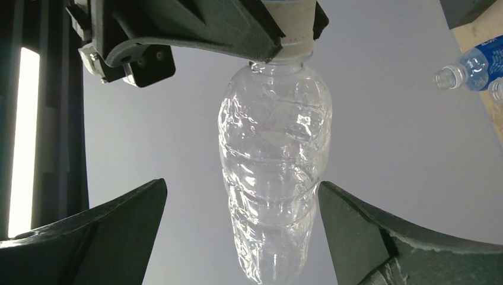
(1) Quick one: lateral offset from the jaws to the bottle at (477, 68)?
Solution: 0.283 m to the right, approximately.
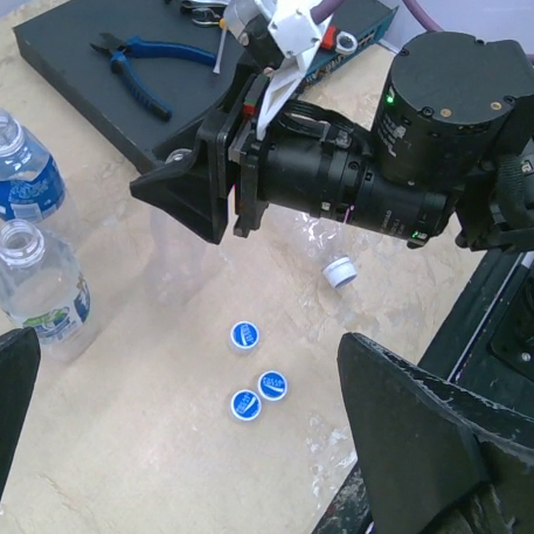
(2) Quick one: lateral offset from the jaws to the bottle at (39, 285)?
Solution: 0.117 m to the left, approximately.
